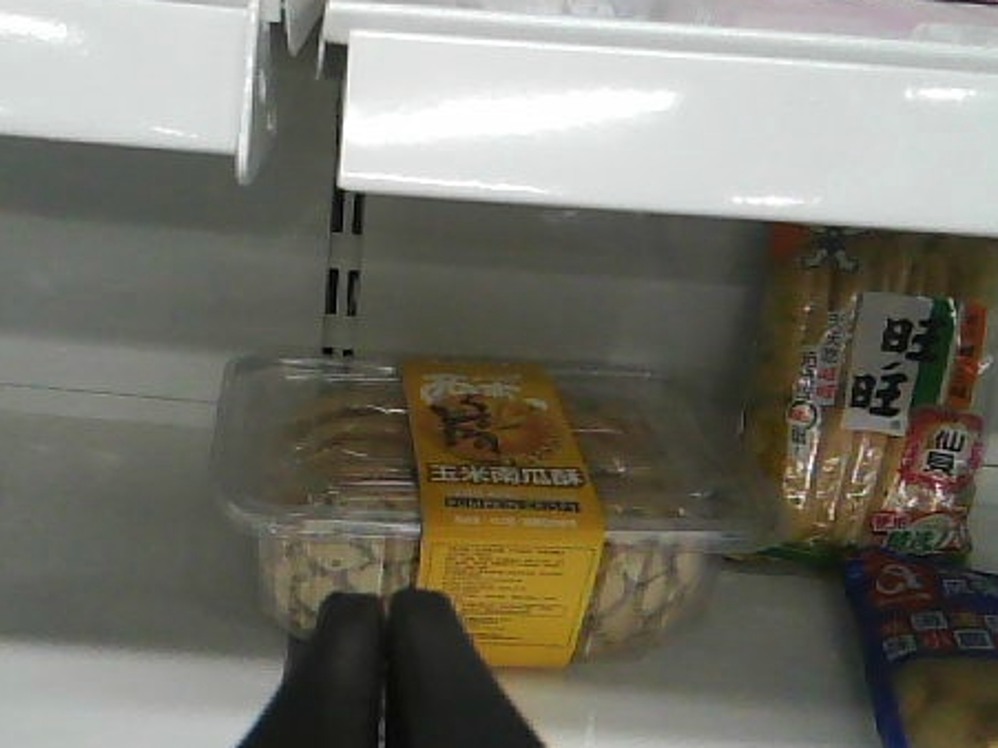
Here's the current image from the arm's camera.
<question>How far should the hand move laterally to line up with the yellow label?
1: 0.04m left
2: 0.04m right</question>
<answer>2</answer>
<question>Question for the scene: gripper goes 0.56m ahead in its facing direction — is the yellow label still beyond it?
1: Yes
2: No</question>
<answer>2</answer>
